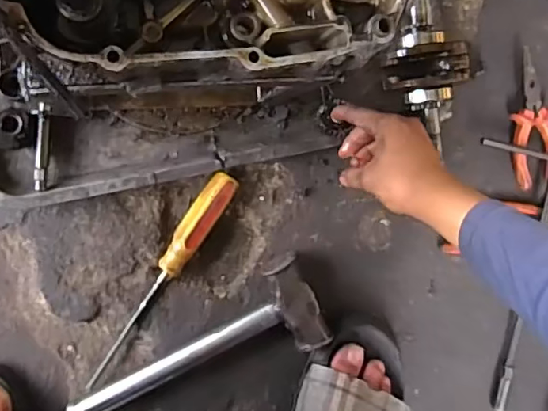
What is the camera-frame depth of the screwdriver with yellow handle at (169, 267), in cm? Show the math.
Edges: (230, 175), (85, 391)
Physical size across the view ≈ 26.5 cm
Apparent size = √((230 - 85)² + (391 - 175)²) = 260 px
Focal length ≈ 530 px
Distance = focal length · physical size / apparent size = 530 · 26.5 / 260 = 54.0 cm
